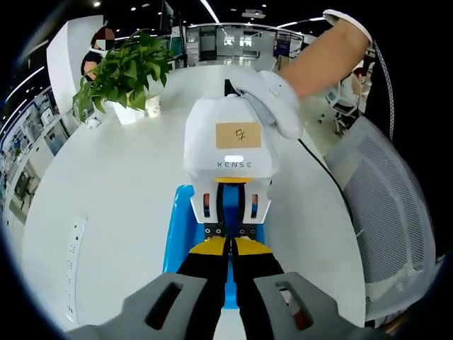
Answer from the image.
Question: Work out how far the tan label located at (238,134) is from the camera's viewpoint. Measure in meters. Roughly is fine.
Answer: 0.08m.

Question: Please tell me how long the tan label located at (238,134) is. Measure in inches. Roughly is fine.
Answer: 1in.

